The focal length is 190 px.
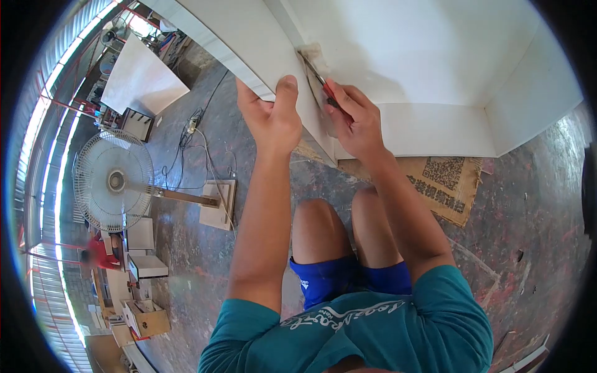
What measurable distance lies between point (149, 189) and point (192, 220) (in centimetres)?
71.3

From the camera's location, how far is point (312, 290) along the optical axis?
516 millimetres

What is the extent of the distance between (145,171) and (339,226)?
82.8 cm

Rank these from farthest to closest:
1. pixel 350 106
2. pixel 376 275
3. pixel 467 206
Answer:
pixel 376 275, pixel 467 206, pixel 350 106

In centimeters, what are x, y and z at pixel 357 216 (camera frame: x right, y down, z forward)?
(13.7, 6.7, 48.1)

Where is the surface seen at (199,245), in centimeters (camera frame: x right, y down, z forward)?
(-78.4, 41.3, 124.5)

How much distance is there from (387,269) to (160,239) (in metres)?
2.13

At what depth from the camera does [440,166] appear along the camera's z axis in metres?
0.38

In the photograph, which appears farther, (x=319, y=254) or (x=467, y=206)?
(x=319, y=254)

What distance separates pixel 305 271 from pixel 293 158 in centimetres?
65.1

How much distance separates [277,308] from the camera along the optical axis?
0.29 m

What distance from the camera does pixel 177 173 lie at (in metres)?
1.52

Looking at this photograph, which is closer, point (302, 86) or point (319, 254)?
point (302, 86)

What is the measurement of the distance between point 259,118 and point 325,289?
1.597ft

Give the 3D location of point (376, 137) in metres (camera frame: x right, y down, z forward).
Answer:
(0.116, -0.086, 0.286)

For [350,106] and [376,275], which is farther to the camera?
[376,275]

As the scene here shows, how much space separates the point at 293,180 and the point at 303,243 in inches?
20.20

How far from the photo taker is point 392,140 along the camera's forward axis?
0.42m

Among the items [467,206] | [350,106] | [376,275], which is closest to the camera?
[350,106]

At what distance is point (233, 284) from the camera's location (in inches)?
11.91

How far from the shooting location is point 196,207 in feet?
4.34

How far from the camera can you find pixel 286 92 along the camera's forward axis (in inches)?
6.88

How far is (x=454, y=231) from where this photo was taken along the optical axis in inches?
24.50
